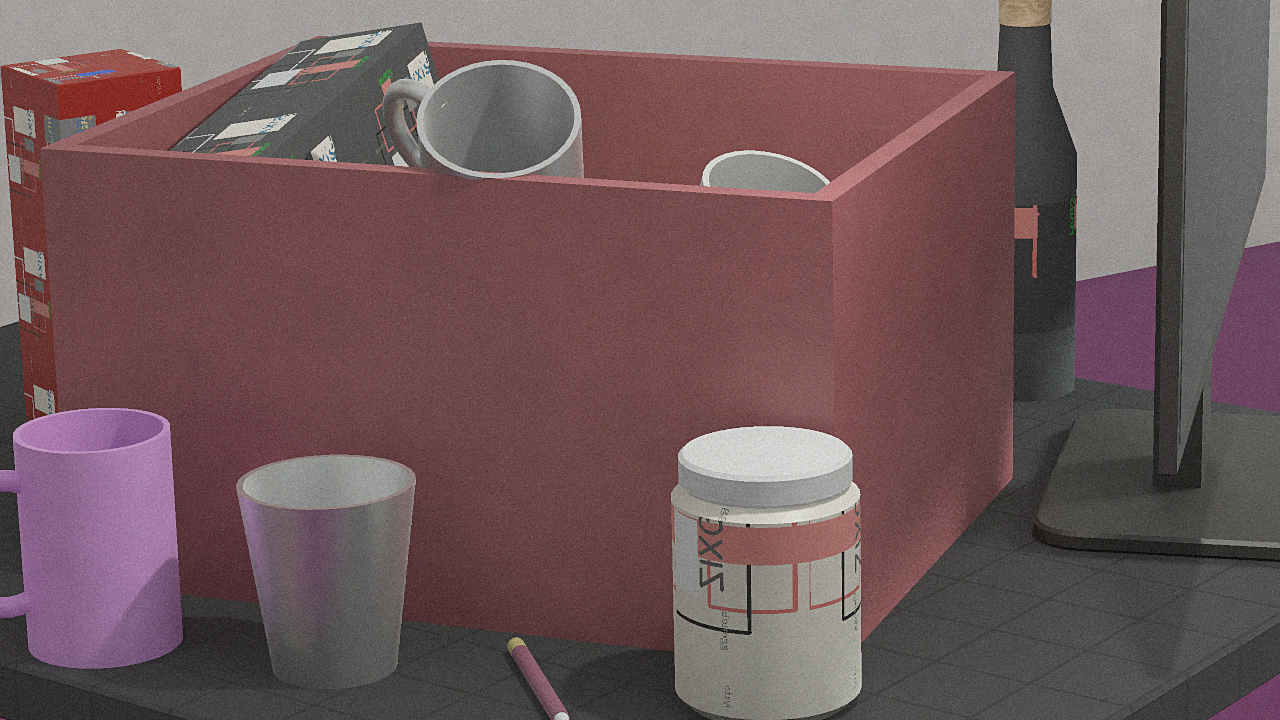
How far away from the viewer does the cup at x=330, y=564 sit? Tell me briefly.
Depth: 1.57 metres.

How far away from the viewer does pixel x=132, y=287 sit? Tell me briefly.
Depth: 1.69 metres.

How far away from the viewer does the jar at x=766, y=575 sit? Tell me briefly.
Depth: 1.52 metres.

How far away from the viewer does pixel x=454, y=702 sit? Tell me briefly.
Depth: 1.58 metres.

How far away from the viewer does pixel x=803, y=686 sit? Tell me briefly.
Depth: 1.53 metres.

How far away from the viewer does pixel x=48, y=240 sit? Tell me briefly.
Depth: 1.70 metres.

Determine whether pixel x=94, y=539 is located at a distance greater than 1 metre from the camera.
yep

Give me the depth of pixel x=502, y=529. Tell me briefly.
About 1.65 metres from the camera.

